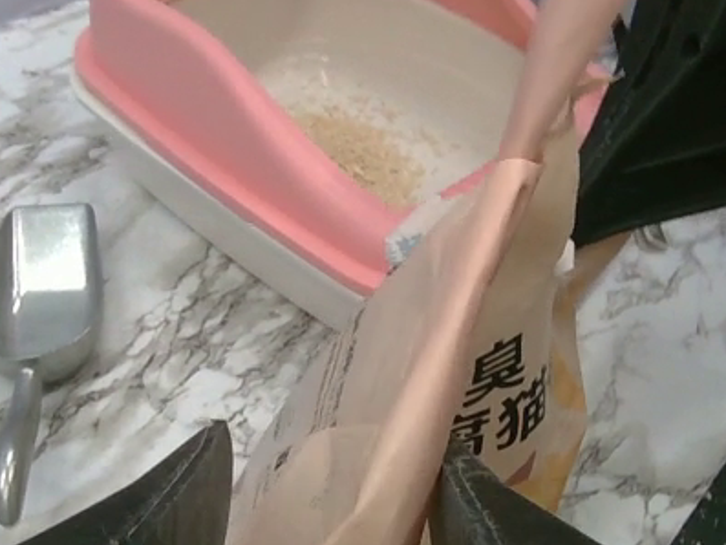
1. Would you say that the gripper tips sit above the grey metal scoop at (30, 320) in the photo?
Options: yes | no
no
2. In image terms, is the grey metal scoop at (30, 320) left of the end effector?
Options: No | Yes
Yes
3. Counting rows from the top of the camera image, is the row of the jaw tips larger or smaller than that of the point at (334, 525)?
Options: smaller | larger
smaller
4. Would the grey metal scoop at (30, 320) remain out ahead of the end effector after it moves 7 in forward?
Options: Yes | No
Yes
